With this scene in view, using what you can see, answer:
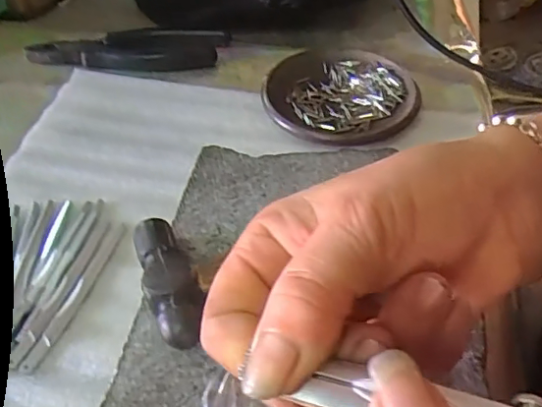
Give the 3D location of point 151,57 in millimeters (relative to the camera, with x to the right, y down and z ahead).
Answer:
(-99, -121, 468)

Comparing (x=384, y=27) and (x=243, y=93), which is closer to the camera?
(x=243, y=93)

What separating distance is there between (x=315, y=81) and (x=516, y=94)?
0.980 metres

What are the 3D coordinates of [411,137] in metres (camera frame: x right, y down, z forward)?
(0.100, -0.047, 0.398)

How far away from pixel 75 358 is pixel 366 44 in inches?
14.30

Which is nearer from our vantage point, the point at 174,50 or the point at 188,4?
the point at 174,50

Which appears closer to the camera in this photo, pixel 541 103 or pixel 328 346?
pixel 328 346

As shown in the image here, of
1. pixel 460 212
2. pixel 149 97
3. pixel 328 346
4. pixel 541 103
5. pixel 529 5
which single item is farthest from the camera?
pixel 529 5

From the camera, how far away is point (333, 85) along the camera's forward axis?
0.442 metres

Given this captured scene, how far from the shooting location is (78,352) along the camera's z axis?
29.8cm

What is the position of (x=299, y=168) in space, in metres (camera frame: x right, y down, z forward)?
(0.016, -0.019, 0.309)

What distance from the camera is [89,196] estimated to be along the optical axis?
0.376 m

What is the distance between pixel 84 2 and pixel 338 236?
54.5 cm

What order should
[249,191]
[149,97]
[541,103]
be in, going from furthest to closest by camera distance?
[541,103] → [149,97] → [249,191]

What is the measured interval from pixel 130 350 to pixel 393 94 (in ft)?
0.916

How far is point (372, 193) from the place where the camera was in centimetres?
16.8

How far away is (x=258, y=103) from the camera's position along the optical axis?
1.414 feet

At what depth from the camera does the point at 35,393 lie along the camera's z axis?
28.2cm

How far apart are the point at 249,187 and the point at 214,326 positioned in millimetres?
133

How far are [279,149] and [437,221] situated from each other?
239 millimetres

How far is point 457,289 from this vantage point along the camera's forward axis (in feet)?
0.602

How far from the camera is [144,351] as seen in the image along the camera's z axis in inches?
9.35

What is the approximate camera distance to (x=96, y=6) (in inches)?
23.81
